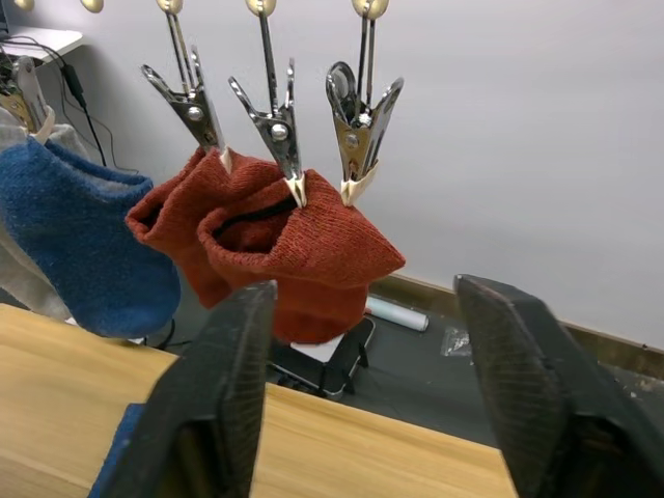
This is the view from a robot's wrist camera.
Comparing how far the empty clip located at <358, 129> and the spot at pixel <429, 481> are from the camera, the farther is the spot at pixel <429, 481>.
